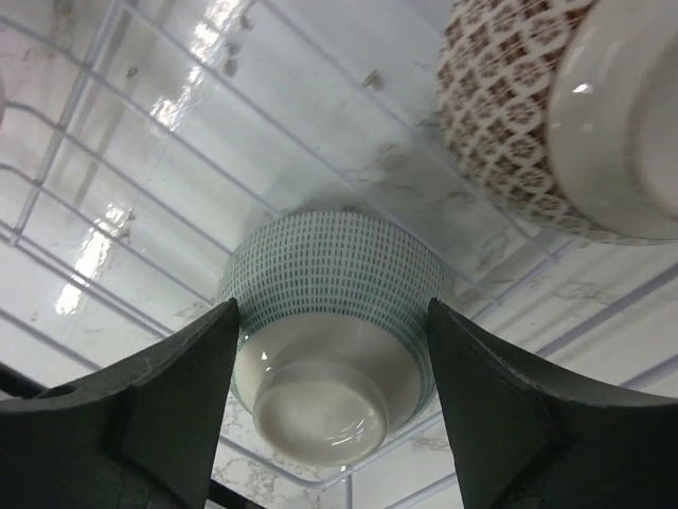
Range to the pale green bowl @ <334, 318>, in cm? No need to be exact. 14 centimetres
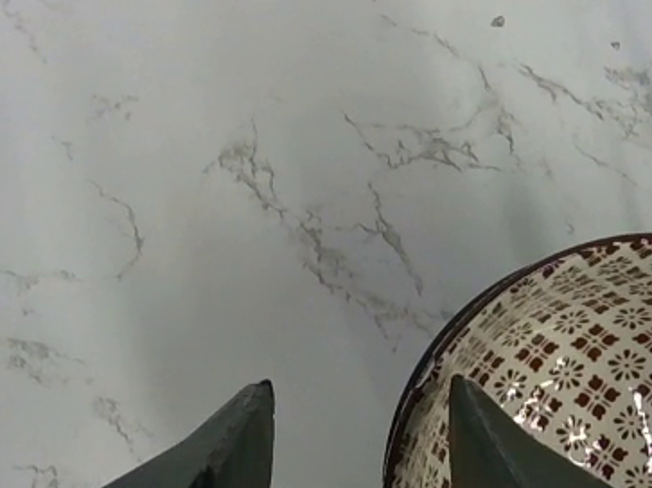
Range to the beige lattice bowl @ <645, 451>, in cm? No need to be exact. 19 centimetres
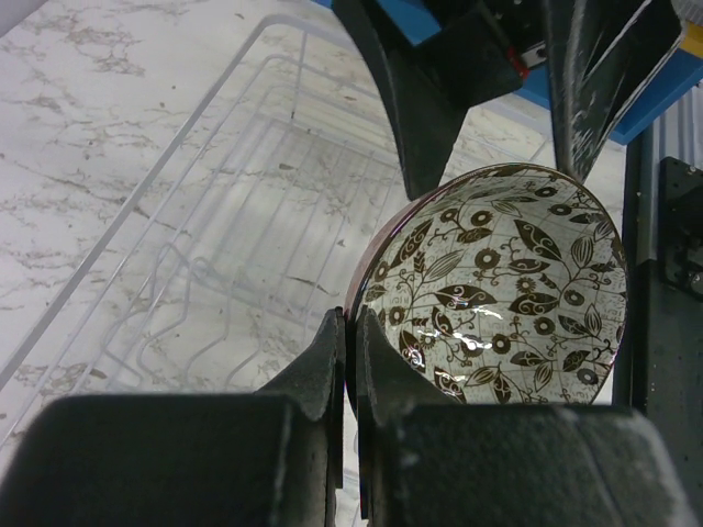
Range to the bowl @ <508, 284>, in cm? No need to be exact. 19 centimetres
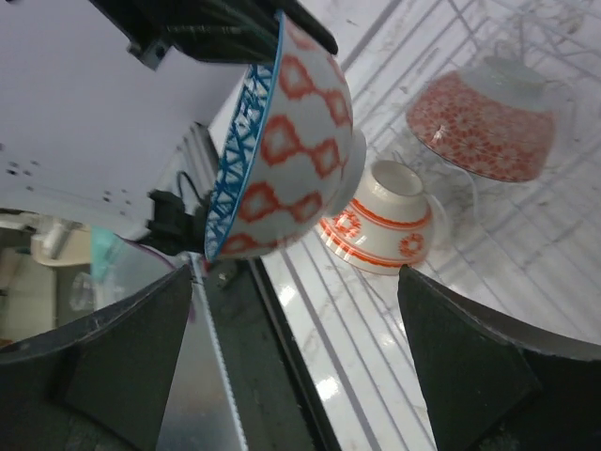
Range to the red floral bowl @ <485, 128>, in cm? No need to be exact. 25 centimetres
